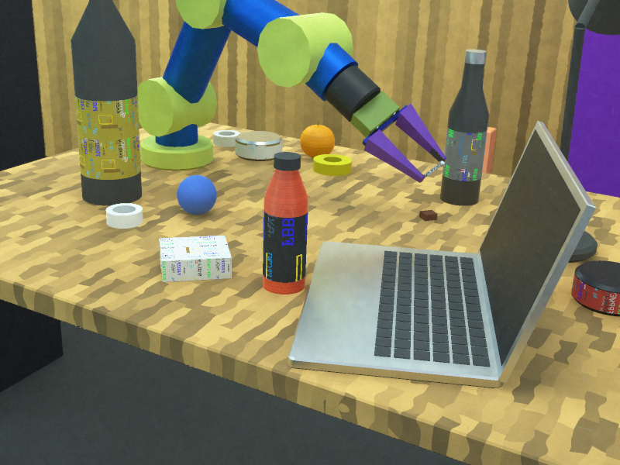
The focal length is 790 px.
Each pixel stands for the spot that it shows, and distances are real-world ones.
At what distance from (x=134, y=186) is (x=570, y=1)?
69.7 cm

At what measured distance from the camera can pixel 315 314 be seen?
847 mm

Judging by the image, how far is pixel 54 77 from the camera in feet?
13.583

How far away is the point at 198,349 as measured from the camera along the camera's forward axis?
0.804 meters

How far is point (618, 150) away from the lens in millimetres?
2644

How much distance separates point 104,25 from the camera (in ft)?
3.557

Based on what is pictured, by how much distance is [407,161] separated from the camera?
1073 mm

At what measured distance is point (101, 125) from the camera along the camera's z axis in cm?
112.1

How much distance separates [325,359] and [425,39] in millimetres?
3378

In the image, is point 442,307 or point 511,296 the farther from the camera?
point 442,307

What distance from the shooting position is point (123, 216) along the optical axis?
107.9 cm

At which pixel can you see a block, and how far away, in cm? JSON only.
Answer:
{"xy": [428, 215], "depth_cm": 115.4}

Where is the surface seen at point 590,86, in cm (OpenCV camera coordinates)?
(92.8, -48.3, 262.5)

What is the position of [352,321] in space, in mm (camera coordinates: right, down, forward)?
(44, 93, 836)

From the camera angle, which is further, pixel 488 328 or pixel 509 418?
pixel 488 328

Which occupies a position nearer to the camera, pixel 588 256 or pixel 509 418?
pixel 509 418

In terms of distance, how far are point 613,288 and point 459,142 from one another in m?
0.382

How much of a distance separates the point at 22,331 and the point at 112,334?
150.2 centimetres
